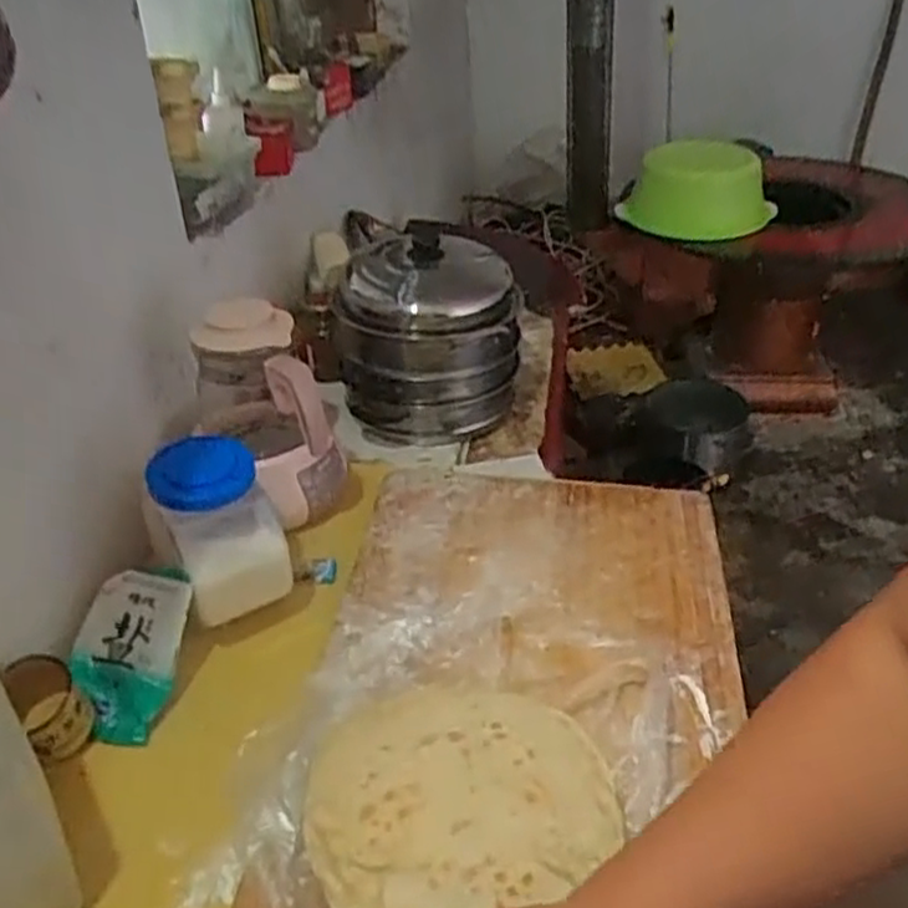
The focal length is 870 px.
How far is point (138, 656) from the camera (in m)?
0.83
